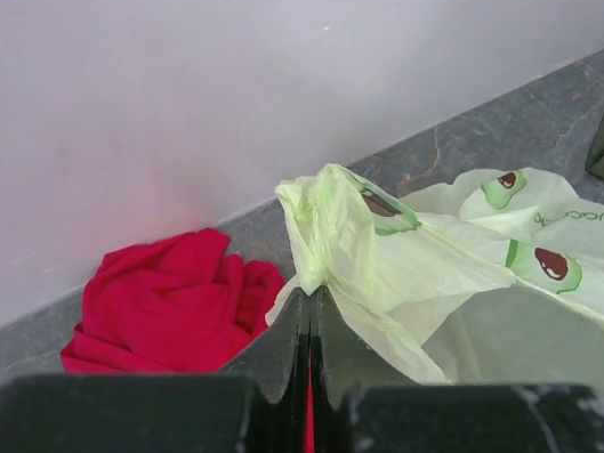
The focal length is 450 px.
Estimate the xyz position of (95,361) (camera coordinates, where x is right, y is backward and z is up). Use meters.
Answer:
(-0.196, -0.425, -0.128)

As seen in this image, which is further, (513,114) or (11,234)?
(513,114)

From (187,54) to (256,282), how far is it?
225 mm

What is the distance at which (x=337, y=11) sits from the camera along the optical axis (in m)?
0.33

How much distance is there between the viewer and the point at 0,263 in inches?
15.40

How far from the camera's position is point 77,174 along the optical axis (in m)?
0.35

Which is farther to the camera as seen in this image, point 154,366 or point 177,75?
point 154,366

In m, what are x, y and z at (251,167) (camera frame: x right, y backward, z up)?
(-0.048, -0.437, 0.057)

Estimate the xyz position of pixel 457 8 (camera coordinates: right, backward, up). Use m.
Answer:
(0.131, -0.378, 0.184)

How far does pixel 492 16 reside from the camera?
405 mm

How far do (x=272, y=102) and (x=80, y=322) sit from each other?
0.29 meters

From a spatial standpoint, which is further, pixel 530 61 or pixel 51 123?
pixel 530 61

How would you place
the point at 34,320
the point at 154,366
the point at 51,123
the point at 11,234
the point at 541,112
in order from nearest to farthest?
the point at 51,123
the point at 11,234
the point at 154,366
the point at 34,320
the point at 541,112

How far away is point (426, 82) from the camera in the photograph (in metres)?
0.45

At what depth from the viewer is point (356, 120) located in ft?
1.48

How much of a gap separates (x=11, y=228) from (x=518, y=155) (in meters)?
0.50

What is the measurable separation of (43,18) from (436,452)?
0.947 ft

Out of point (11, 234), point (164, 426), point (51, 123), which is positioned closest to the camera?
point (164, 426)

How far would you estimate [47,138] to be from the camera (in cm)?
30.7

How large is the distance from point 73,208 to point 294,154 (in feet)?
0.67

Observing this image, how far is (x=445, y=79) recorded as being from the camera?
0.46 meters

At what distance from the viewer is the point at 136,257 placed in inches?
17.81

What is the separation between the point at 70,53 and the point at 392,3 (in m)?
0.23
